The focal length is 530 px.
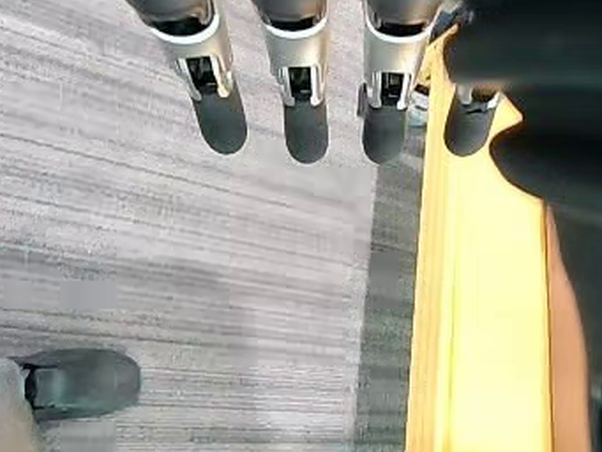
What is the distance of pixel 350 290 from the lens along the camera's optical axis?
71.3 cm

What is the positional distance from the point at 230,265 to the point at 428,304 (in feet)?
0.79

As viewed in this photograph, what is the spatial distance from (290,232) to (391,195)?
179mm

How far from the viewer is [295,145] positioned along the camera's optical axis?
0.19 m

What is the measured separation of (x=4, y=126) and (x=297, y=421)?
0.45 meters

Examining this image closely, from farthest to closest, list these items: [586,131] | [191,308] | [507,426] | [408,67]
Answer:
[191,308], [507,426], [408,67], [586,131]

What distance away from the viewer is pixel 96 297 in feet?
1.90

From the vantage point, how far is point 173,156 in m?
0.65

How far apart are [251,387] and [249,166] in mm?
270

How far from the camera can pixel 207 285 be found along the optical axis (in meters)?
0.63

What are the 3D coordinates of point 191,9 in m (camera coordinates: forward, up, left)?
(0.115, 0.045, 0.022)

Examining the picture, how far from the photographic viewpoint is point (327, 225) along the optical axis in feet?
2.35

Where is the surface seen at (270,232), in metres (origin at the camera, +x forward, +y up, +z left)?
(0.679, -0.008, 0.036)

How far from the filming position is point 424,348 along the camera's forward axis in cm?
54.3

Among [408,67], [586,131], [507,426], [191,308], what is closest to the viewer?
[586,131]

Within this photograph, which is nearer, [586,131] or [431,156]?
[586,131]

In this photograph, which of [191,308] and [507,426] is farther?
[191,308]

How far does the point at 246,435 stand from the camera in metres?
0.61

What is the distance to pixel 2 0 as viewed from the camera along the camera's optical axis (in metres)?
0.60

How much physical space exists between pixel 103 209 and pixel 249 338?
0.711 ft

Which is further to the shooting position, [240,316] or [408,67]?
[240,316]

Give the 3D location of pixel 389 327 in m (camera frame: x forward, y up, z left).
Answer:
(0.730, -0.142, -0.124)

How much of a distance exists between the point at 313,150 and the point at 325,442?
54.6cm
